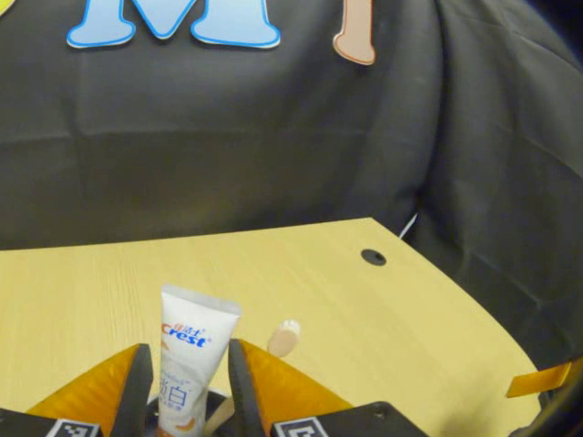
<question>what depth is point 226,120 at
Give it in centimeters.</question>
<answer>Looks like 51.1 centimeters.</answer>
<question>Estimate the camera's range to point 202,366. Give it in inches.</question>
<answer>It's 4.9 inches away.</answer>
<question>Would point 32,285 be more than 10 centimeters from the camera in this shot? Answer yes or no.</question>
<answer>Yes</answer>
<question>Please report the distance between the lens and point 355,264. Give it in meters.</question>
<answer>The camera is 0.558 meters from point 355,264.</answer>
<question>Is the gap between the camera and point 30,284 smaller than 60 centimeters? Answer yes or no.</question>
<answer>Yes</answer>
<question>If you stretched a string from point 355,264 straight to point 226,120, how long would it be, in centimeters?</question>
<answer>39.2 centimeters</answer>
